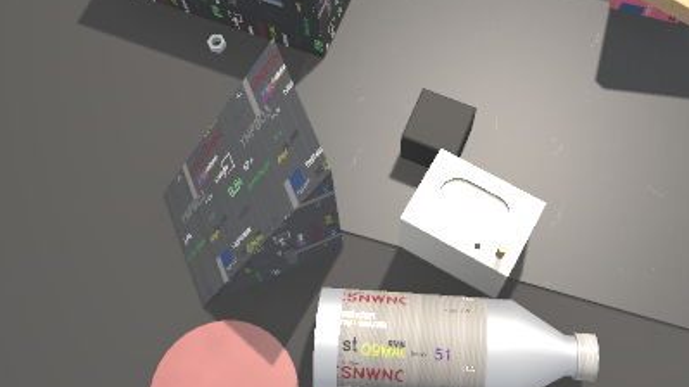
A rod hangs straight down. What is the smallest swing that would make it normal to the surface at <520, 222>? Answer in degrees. 1°
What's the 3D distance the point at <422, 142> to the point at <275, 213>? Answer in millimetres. 135 mm
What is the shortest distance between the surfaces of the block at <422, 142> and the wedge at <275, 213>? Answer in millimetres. 67 mm
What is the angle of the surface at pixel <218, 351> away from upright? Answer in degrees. 90°
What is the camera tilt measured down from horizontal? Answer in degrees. 71°
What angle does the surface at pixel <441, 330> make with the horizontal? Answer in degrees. 8°
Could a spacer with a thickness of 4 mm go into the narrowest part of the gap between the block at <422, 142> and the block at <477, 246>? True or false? true
